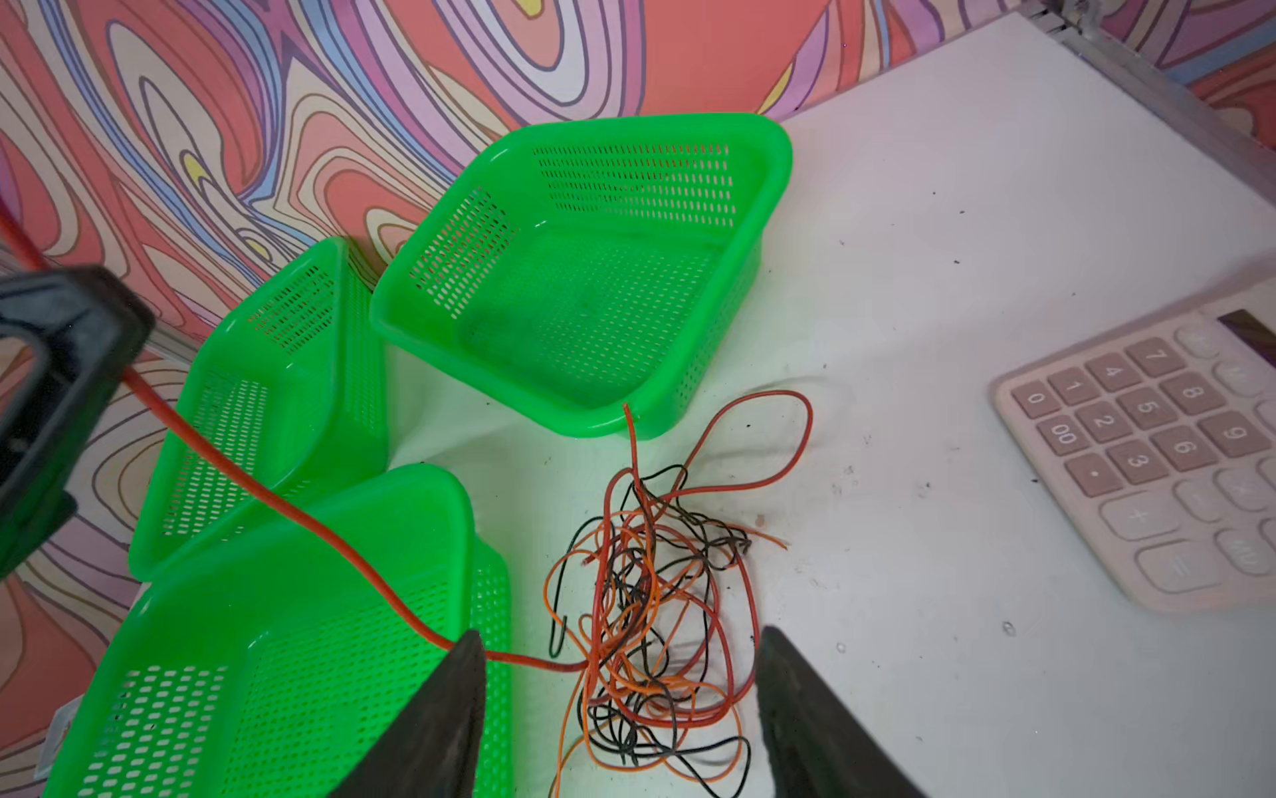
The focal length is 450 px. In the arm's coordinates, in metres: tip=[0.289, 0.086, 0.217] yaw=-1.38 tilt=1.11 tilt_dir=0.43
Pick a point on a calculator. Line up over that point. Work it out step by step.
Calculator: at (1140, 419)
Spot straight below the gripper: (767, 690)
Offset right in the picture: about 0.204 m
Offset up in the picture: about 0.101 m
Picture right, in the arm's axes = (cos(yaw), sin(yaw)) = (cos(-1.38), sin(-1.38)) = (0.190, -0.982)
Picture up, in the arm's axes = (-sin(yaw), cos(yaw)) = (0.982, 0.190)
Move = offset right * picture right + offset up * picture up = 0.204 * (0.190, -0.982) + 0.101 * (0.982, 0.190) = (0.138, -0.181) m
New position = tip + move = (0.289, 0.086) + (0.138, -0.181) = (0.427, -0.095) m
Distance to move = sqrt(0.138^2 + (-0.181)^2) = 0.228 m
Lined up to begin with (within 0.02 m)? 0.228 >= 0.02, so no
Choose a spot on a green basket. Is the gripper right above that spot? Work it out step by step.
Green basket: at (569, 280)
Spot straight below the gripper: (767, 690)
Offset right in the picture: about -0.138 m
Offset up in the picture: about 0.361 m
Picture right, in the arm's axes = (cos(yaw), sin(yaw)) = (cos(-1.38), sin(-1.38)) = (0.190, -0.982)
Picture up, in the arm's axes = (-sin(yaw), cos(yaw)) = (0.982, 0.190)
Move = offset right * picture right + offset up * picture up = -0.138 * (0.190, -0.982) + 0.361 * (0.982, 0.190) = (0.328, 0.204) m
New position = tip + move = (0.289, 0.086) + (0.328, 0.204) = (0.617, 0.290) m
Distance to move = sqrt(0.328^2 + 0.204^2) = 0.386 m
Lined up (within 0.02 m)? 0.386 >= 0.02, so no
